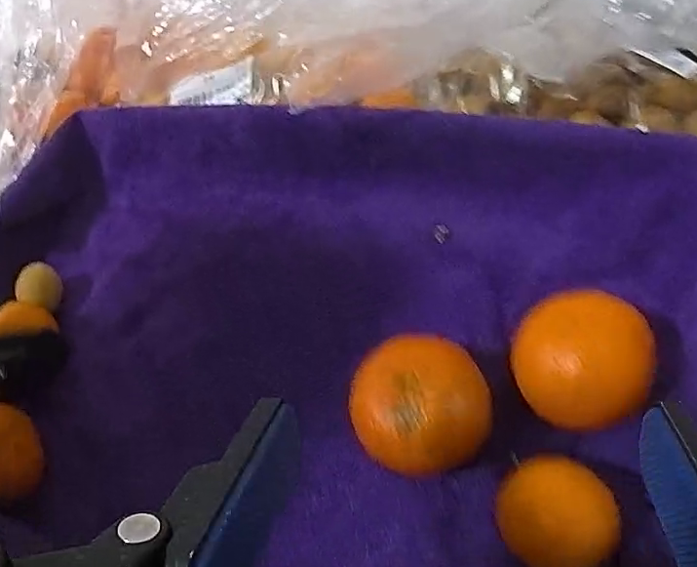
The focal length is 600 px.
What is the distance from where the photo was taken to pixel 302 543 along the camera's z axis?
0.172 meters

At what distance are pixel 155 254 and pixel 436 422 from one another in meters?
0.164

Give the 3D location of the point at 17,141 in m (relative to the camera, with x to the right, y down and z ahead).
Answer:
(-0.203, -0.079, 0.315)

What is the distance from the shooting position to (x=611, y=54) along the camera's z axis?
224 millimetres

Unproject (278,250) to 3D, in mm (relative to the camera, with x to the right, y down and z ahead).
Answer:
(-30, -14, 251)

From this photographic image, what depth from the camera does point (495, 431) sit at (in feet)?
0.586

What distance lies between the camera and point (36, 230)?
28.1 centimetres

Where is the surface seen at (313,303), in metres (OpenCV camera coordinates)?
(-0.013, 0.007, 0.230)

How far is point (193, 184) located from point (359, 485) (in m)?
0.173

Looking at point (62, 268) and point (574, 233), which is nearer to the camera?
point (574, 233)

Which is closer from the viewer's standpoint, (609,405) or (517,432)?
(609,405)

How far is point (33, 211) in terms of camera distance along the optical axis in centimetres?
27.6

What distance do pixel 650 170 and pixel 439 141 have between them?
0.085 m

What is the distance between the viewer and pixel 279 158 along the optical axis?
10.60 inches

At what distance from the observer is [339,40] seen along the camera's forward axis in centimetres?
26.5

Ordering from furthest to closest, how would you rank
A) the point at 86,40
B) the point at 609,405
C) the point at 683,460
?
the point at 86,40 → the point at 609,405 → the point at 683,460

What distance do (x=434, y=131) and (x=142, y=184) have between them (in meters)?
0.156

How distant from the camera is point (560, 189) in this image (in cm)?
22.1

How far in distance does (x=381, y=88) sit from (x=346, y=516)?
0.176 metres

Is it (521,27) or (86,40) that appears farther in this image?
(86,40)

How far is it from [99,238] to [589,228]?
22.8 cm

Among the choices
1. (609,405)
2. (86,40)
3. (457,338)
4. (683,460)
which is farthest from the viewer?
(86,40)

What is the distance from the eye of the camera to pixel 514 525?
0.466 feet
